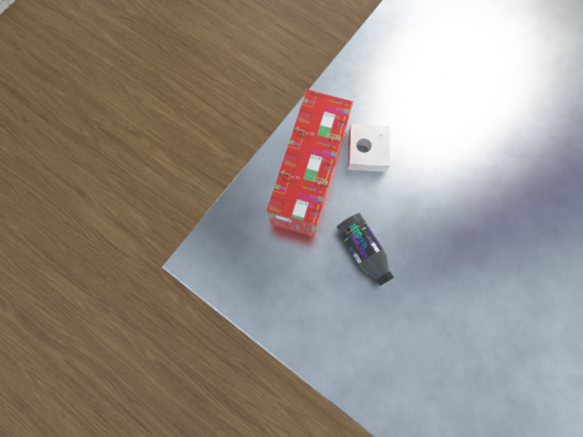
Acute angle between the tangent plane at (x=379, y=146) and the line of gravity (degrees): 90
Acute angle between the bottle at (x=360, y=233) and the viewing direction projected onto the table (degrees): 26
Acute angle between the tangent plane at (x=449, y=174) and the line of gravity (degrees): 90
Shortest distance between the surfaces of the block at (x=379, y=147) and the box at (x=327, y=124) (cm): 0.6
